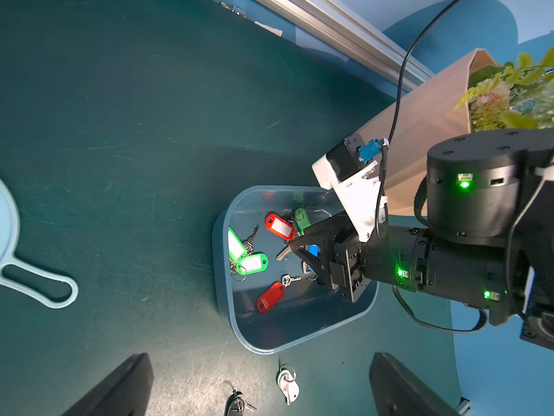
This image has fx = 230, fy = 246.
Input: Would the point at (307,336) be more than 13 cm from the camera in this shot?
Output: yes
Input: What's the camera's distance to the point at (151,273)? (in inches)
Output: 9.0 in
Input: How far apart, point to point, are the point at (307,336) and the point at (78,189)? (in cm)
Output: 27.6 cm
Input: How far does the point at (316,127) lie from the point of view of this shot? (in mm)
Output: 395 mm
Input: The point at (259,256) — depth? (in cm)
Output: 30.0 cm
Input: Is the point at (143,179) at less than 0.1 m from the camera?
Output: no
